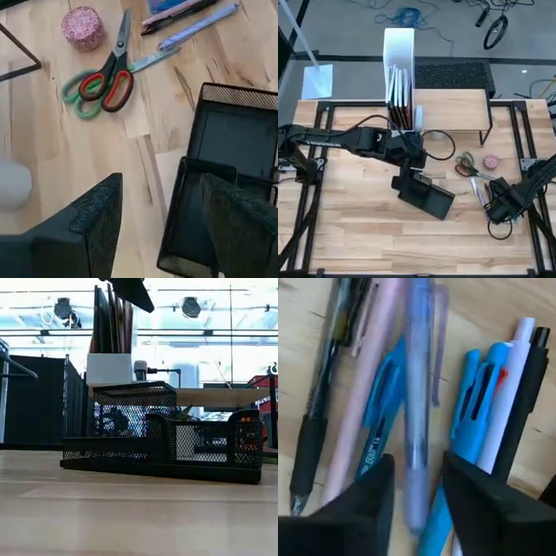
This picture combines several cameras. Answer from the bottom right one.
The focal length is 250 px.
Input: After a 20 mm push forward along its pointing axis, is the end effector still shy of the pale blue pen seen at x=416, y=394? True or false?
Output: False
